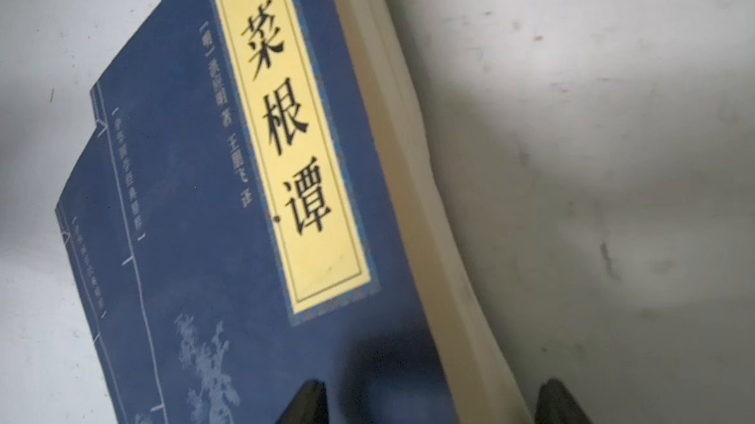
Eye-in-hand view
Q: how far do my fingers have to go to hit the navy book at 228,221, each way
A rough figure will do.
A: Roughly 6 cm left, 1 cm up and 4 cm forward.
